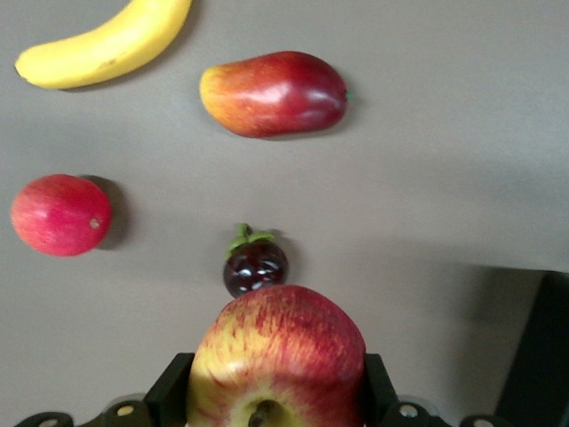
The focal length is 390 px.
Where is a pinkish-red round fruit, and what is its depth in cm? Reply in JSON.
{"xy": [61, 216], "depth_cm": 33.0}
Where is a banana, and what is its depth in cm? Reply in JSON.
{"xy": [109, 42], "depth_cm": 31.5}
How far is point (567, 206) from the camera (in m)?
0.34
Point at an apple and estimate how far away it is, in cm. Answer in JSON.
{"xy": [280, 378], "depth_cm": 12.8}
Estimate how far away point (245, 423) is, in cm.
13.2
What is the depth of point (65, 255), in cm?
35.3
